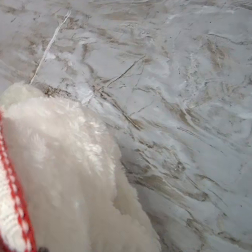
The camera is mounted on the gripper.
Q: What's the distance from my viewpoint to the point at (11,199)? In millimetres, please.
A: about 90 millimetres
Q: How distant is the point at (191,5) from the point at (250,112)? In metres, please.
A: about 0.243 metres
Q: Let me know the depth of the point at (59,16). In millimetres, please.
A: about 483 millimetres
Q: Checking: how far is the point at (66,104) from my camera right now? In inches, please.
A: about 7.1 inches
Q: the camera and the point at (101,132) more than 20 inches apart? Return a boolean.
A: false
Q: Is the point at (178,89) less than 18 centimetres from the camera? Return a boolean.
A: false
